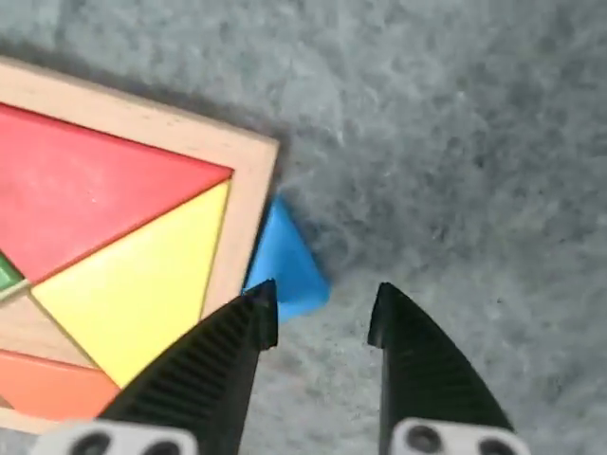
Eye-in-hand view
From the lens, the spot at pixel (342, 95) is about 4.4 inches away.
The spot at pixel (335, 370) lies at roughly 6.1 inches from the camera.
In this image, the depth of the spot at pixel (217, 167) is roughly 4.5 inches.
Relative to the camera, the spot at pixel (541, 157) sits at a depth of 4.8 inches.
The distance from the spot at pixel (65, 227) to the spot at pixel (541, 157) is 5.3 inches.
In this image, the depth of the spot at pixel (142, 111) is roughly 4.3 inches.
